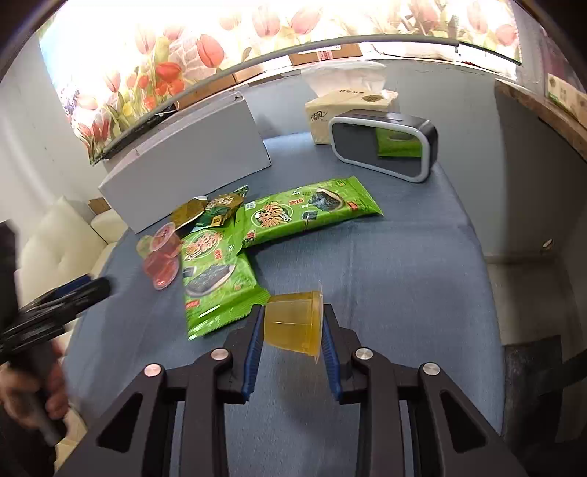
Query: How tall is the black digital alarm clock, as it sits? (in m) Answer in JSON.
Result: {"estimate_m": 0.069}
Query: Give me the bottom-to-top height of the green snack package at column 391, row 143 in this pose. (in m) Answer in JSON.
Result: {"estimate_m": 0.057}
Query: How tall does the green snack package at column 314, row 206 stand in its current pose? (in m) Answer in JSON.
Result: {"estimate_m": 0.026}
